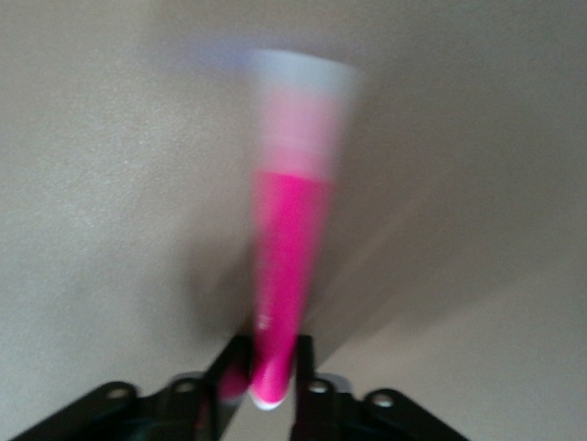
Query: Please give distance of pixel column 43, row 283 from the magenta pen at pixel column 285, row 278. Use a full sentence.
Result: The distance of pixel column 43, row 283 from the magenta pen at pixel column 285, row 278 is about 9.2 centimetres.
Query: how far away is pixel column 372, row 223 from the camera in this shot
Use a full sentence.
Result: Measured from the camera, pixel column 372, row 223 is 14.1 centimetres away.
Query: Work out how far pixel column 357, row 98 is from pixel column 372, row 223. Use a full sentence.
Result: From pixel column 357, row 98 to pixel column 372, row 223 it is 4.5 centimetres.
